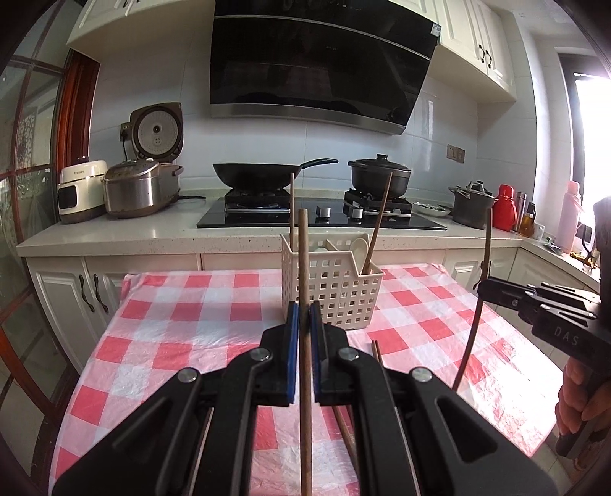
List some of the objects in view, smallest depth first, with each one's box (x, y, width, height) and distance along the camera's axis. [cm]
1. beige plastic utensil basket: [281, 233, 102, 97]; 34.8 cm
2. silver rice cooker: [102, 158, 81, 60]; 60.1 cm
3. black wok: [213, 158, 126, 34]; 67.6 cm
4. black gas stove: [197, 189, 250, 41]; 70.4 cm
5. black cooking pot: [348, 154, 63, 44]; 78.5 cm
6. black cooking pot: [448, 181, 47, 48]; 80.6 cm

